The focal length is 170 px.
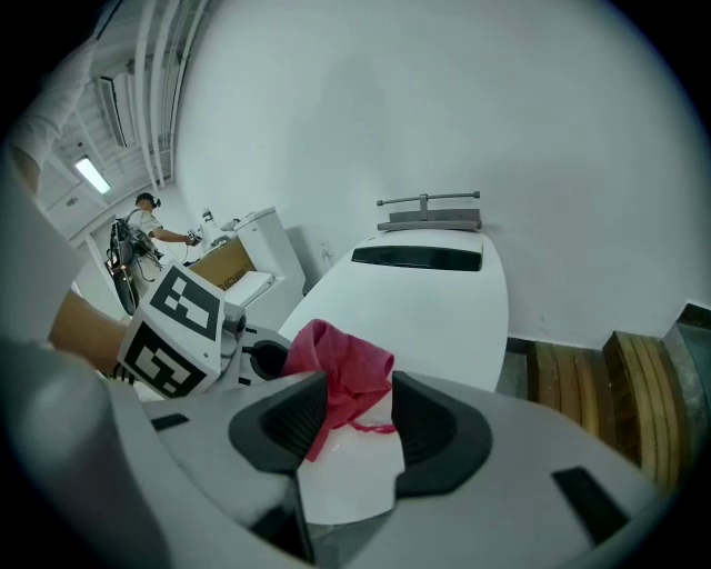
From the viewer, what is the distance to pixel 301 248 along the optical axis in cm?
95.2

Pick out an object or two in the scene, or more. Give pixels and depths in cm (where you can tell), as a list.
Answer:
- red cloth (339, 361): 16.9 cm
- dark strip (416, 259): 33.6 cm
- white toilet lid (433, 300): 25.9 cm
- grey bracket (428, 211)

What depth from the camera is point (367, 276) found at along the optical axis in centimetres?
37.0

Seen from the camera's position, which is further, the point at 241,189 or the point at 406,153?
the point at 241,189

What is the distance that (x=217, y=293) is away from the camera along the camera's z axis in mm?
127

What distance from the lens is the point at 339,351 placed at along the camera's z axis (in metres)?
0.175

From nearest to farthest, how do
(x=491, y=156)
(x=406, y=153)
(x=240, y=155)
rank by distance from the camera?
(x=491, y=156), (x=406, y=153), (x=240, y=155)

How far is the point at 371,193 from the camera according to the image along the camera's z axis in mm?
552

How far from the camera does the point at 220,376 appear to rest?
0.104 metres

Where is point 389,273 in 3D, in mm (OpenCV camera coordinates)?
(66, -26, 348)

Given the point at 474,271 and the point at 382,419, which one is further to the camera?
the point at 474,271

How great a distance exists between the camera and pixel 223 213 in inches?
52.99

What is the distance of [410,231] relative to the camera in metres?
0.439

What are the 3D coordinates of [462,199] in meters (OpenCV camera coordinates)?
(0.303, -0.251, 0.407)

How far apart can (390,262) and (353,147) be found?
44.8cm

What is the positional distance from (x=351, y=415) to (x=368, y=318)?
15.2cm

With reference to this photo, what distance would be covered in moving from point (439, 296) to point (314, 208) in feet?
2.247

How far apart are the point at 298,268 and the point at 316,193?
0.399 m
